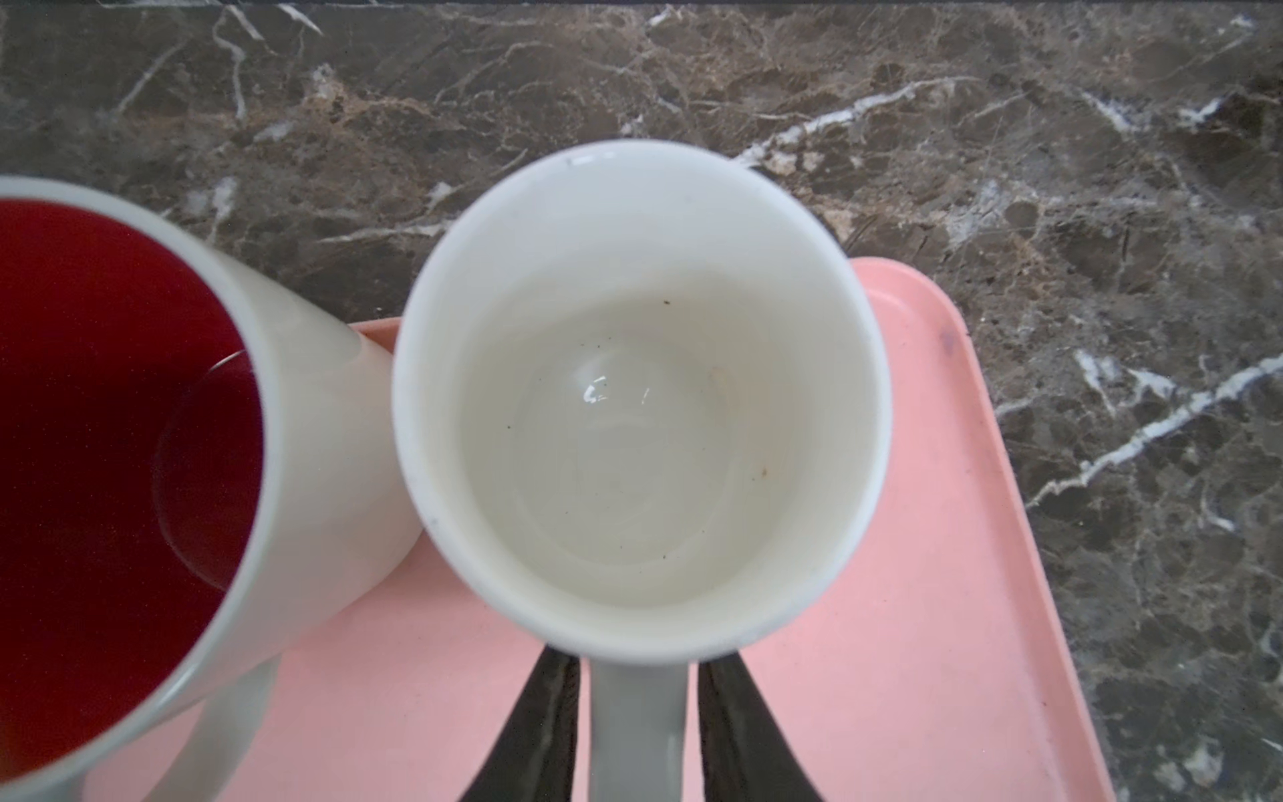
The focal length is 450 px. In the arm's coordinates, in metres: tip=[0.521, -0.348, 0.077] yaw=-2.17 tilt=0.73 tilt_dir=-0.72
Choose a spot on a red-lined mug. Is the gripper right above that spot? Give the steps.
Red-lined mug: pixel (104, 452)
Where the gripper would land: (632, 661)
Error right in the picture ≈ -0.141 m
Error up in the picture ≈ 0.045 m
Picture right, in the arm's axes = (cos(yaw), sin(yaw)) = (cos(-2.17), sin(-2.17)) = (-0.564, -0.826)
Picture up, in the arm's axes = (-sin(yaw), cos(yaw)) = (0.826, -0.564)
Move = error right * picture right + error up * picture up = -0.141 * (-0.564, -0.826) + 0.045 * (0.826, -0.564) = (0.117, 0.091) m
New position = tip + move = (0.521, -0.348) + (0.117, 0.091) = (0.638, -0.257) m
Length of the move = sqrt(0.117^2 + 0.091^2) = 0.148 m
Lined up (within 0.02 m)? 0.148 >= 0.02, so no
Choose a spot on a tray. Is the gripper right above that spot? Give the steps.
Tray: pixel (937, 555)
Where the gripper would land: (632, 661)
Error right in the picture ≈ 0.114 m
Error up in the picture ≈ 0.015 m
Picture right, in the arm's axes = (cos(yaw), sin(yaw)) = (cos(-2.17), sin(-2.17)) = (-0.564, -0.826)
Picture up, in the arm's axes = (-sin(yaw), cos(yaw)) = (0.826, -0.564)
Move = error right * picture right + error up * picture up = 0.114 * (-0.564, -0.826) + 0.015 * (0.826, -0.564) = (-0.052, -0.103) m
New position = tip + move = (0.521, -0.348) + (-0.052, -0.103) = (0.469, -0.451) m
Length of the move = sqrt((-0.052)^2 + (-0.103)^2) = 0.115 m
Lined up (within 0.02 m)? 0.115 >= 0.02, so no
